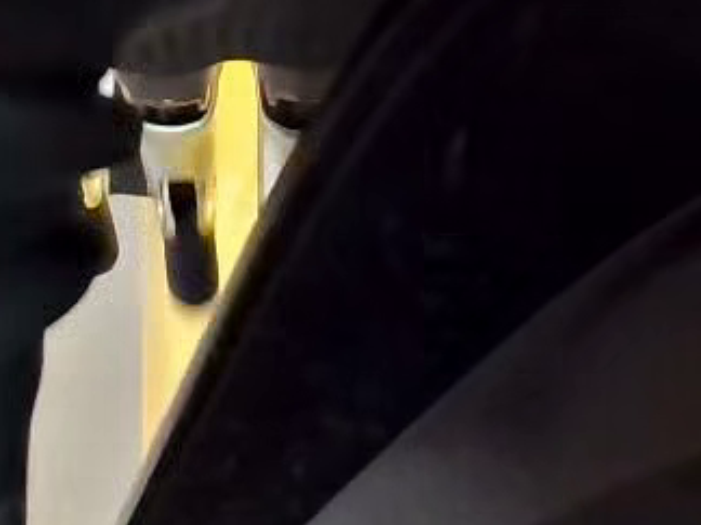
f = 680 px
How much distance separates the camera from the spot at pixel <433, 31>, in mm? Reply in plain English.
In this image, the depth of the spot at pixel <433, 31> is roughly 100 millimeters.

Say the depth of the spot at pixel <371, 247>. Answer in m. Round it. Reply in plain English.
The spot at pixel <371, 247> appears at a camera distance of 0.12 meters.

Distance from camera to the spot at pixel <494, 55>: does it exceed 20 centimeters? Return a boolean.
false

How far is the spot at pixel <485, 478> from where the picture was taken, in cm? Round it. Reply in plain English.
The range from the camera to the spot at pixel <485, 478> is 15 centimeters.

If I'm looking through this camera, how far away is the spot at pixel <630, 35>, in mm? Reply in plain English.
The distance between the lens and the spot at pixel <630, 35> is 109 millimeters.

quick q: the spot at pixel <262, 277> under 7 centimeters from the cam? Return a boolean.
false

